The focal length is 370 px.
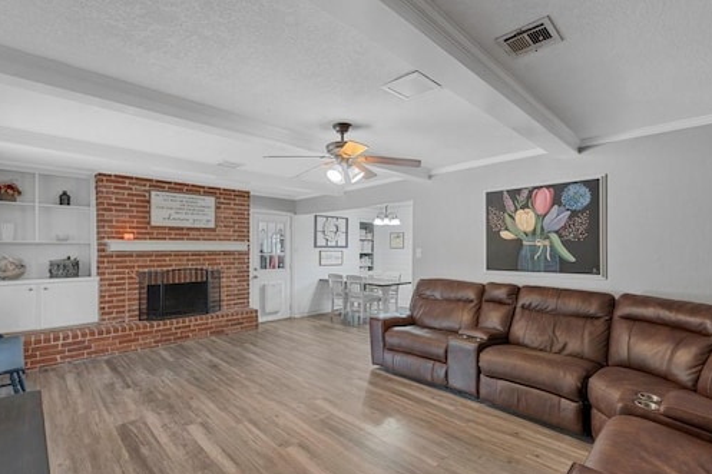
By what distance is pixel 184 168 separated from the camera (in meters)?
4.50

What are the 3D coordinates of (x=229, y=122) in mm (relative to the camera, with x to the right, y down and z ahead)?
(-936, -848, 2843)

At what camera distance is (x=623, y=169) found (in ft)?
10.6

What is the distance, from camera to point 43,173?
4.72 meters

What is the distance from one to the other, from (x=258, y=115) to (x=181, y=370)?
2.88 meters

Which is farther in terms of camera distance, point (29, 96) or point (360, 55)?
point (29, 96)

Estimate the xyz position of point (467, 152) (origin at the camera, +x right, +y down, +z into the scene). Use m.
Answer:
(1.19, -0.89, 3.96)

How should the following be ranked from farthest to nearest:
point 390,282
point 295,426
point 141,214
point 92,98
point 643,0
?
point 390,282
point 141,214
point 295,426
point 92,98
point 643,0

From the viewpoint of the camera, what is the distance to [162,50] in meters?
1.95

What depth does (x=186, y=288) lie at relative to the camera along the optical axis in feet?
18.2

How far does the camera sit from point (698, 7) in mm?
1535

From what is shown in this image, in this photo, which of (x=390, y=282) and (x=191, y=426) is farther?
(x=390, y=282)

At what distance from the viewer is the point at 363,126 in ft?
10.3

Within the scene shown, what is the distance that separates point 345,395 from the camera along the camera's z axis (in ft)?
10.9

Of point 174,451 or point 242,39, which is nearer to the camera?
point 242,39

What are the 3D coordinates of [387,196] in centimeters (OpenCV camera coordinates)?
(46, -57, 537)

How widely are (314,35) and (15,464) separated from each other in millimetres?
1906

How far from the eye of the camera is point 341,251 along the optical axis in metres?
8.04

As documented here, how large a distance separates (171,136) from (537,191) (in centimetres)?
357

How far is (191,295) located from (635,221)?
550 cm

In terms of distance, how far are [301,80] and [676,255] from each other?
3.17 m

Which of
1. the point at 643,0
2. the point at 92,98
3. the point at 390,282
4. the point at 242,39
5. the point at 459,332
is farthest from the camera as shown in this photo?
the point at 390,282

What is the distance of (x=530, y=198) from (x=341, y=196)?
3137mm
